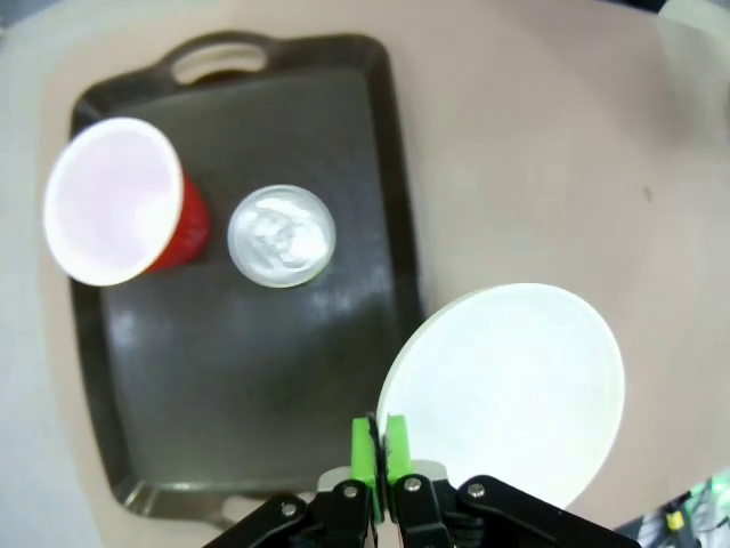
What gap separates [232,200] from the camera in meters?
0.314

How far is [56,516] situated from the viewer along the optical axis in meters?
0.292

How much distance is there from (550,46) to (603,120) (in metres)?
0.101

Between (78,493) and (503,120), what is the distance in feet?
1.787

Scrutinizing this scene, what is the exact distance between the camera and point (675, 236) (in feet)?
1.290

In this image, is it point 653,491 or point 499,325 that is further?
point 653,491

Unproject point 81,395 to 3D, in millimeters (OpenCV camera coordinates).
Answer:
(-243, 100, 301)

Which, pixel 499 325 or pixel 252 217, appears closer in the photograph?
pixel 499 325

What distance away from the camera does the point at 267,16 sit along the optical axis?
320 mm

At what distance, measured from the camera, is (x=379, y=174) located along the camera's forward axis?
322 mm

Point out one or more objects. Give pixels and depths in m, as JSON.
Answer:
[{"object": "tray", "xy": [262, 378], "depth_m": 0.316}, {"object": "cup", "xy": [120, 204], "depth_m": 0.217}, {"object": "can", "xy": [282, 235], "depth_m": 0.218}]

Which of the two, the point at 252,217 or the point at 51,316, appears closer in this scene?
the point at 252,217

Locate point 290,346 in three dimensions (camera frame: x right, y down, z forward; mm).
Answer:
(-52, 50, 318)

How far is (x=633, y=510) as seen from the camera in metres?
0.382

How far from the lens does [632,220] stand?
0.380 metres

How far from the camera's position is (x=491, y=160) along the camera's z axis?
1.154 feet

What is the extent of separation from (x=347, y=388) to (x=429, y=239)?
14.1 cm

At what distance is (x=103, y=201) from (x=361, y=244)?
19.4 cm
